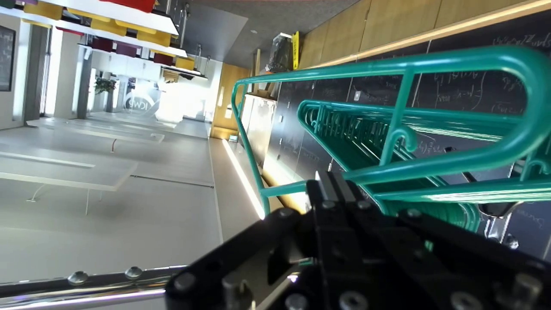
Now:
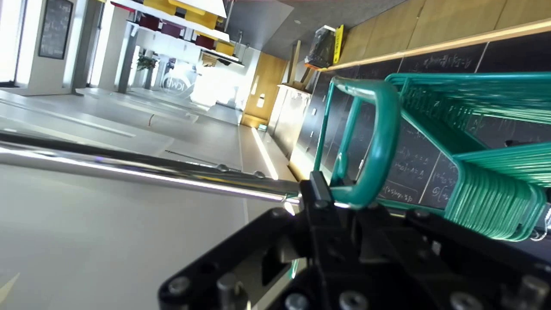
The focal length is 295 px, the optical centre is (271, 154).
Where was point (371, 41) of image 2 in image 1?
[326, 45]
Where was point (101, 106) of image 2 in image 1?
[58, 137]
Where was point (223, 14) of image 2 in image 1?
[174, 32]
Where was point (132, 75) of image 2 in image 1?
[91, 100]
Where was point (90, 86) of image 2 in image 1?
[45, 115]
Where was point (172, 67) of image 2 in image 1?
[133, 87]
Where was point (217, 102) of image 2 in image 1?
[184, 117]
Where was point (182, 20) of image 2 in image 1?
[134, 40]
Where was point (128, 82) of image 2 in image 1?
[88, 107]
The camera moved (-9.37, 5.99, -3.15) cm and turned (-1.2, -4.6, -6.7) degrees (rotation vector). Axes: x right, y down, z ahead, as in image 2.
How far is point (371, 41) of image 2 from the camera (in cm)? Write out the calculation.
Same point in image 1: (326, 45)
Lens distortion: small
Without the rotation = (326, 45) rotated by (1.2, 4.6, 6.7) degrees = (365, 44)
Shift in x = 365 − 371 = -6 px, too small to triangulate
Estimated depth ≈ 390.1 cm
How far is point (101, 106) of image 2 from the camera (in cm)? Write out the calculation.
Same point in image 1: (58, 137)
Lens distortion: small
Without the rotation = (58, 137) rotated by (1.2, 4.6, 6.7) degrees = (95, 110)
Shift in x = 95 − 101 = -6 px, too small to triangulate
Estimated depth ≈ 581.7 cm
